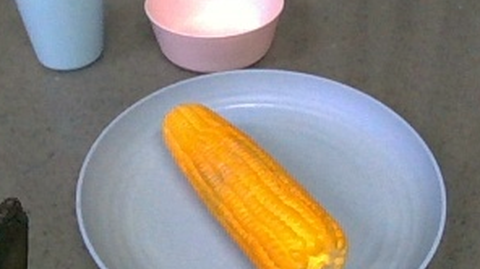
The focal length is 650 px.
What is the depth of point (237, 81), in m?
0.502
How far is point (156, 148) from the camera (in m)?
0.455
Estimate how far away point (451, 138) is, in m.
0.482
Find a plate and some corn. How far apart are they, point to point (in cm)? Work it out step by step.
Plate: at (393, 232), depth ≈ 39.5 cm
Corn: at (255, 195), depth ≈ 36.5 cm
Difference in the image plane ≈ 9.0 cm
Depth difference = 39.5 − 36.5 = 3.0 cm
Total distance = √(difference in the image plane² + depth difference²) = √(9.0² + 3.0²) = 9.5 cm
